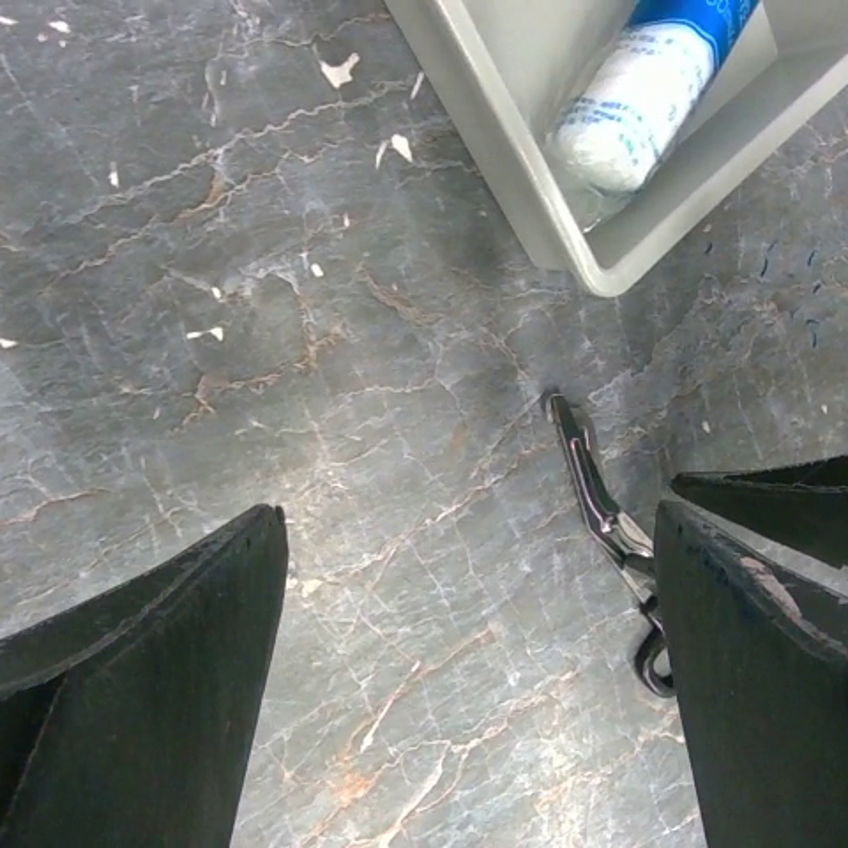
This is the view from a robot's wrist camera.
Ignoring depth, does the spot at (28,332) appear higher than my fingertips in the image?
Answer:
yes
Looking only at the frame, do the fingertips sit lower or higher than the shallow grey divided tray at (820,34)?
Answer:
lower
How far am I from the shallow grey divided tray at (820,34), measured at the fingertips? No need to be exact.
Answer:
22 centimeters
